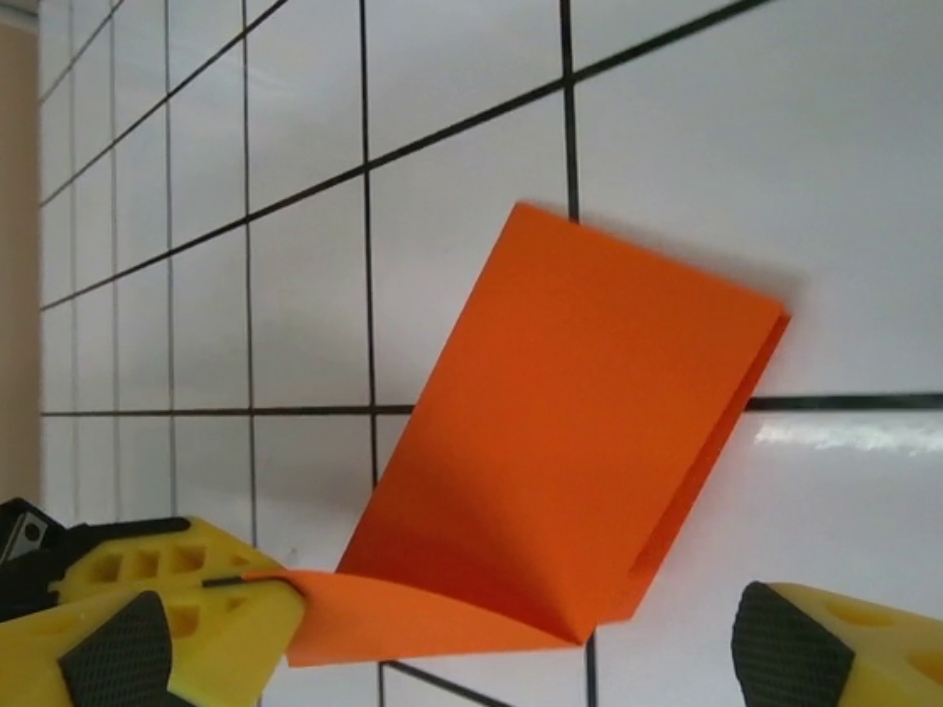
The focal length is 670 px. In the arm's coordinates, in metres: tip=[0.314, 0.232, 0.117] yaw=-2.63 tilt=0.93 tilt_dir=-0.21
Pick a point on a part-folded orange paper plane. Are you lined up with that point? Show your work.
Part-folded orange paper plane: at (599, 368)
Where the gripper would land if it went straight down: (749, 536)
Offset right in the image ≈ -0.034 m
Offset up in the image ≈ 0.044 m
Image right, in the arm's axes = (cos(yaw), sin(yaw)) = (cos(-2.63), sin(-2.63)) = (-0.872, -0.490)
Image up, in the arm's axes = (-sin(yaw), cos(yaw)) = (0.490, -0.872)
Move = offset right * image right + offset up * image up = -0.034 * (-0.872, -0.490) + 0.044 * (0.490, -0.872) = (0.051, -0.022) m
New position = tip + move = (0.314, 0.232) + (0.051, -0.022) = (0.365, 0.210) m
Length of the move = sqrt(0.051^2 + (-0.022)^2) = 0.056 m
Lined up (within 0.02 m)? 0.056 >= 0.02, so no
